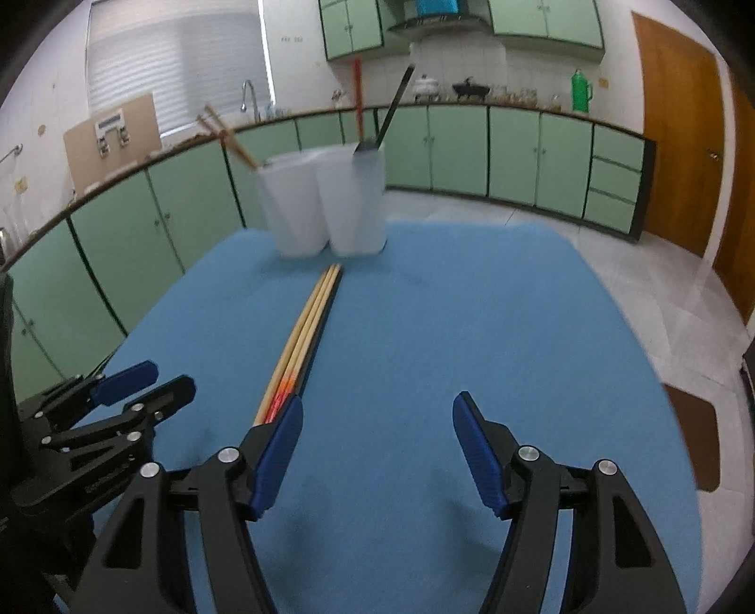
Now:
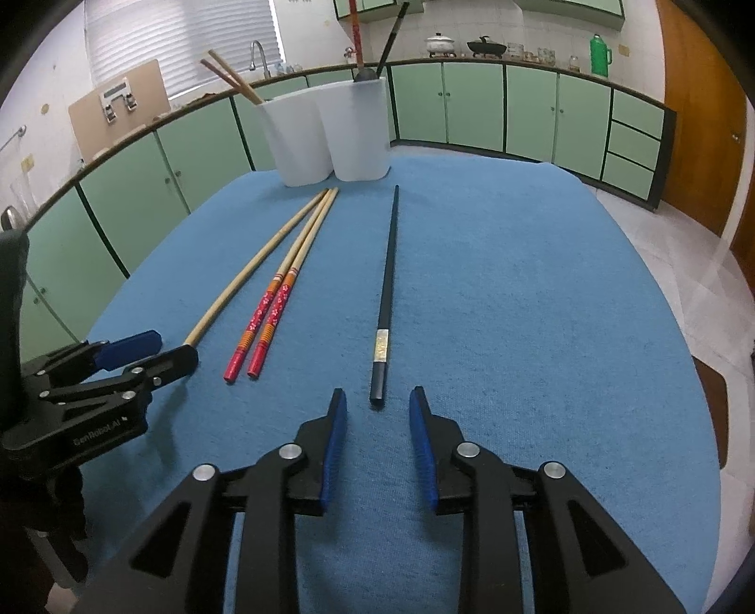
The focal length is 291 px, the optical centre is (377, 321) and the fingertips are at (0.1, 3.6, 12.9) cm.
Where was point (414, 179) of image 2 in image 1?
[412, 255]
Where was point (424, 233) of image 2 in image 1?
[426, 306]
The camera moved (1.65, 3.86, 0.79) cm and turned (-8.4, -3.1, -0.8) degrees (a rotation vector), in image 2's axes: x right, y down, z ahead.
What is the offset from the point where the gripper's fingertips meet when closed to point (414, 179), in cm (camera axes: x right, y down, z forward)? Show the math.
Same point in image 1: (412, 255)
Lens distortion: too large to triangulate
Estimated depth ≈ 29.8 cm
Right of the camera ≈ 4.1 cm
Down from the camera ≈ -16.0 cm
Offset = (right, down, depth) − fingertips = (4.1, -16.0, 29.8) − (0.1, 3.6, 12.9) = (4.0, -19.6, 16.9) cm
Would the fingertips close on that exact spot? no
